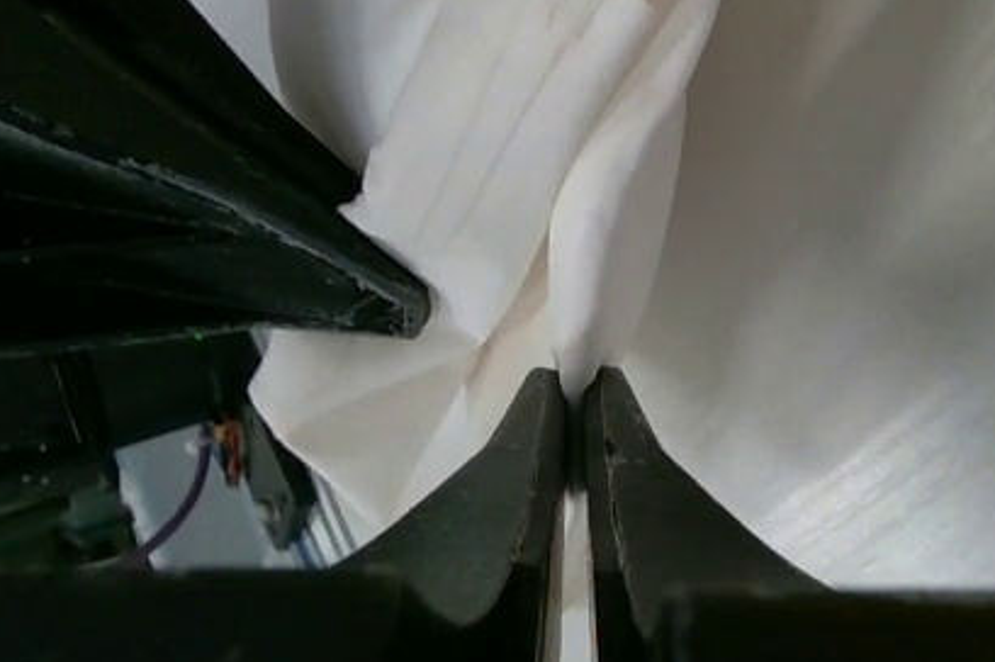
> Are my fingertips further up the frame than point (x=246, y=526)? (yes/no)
Yes.
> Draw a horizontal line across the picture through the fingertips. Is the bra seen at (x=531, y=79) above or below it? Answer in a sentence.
The bra seen at (x=531, y=79) appears above the fingertips in the picture.
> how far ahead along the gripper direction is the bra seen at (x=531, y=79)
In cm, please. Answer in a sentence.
In the pointing direction, the distance still to close between the jaws and the bra seen at (x=531, y=79) is 2.2 cm.
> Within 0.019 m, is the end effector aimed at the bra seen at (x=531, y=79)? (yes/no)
no
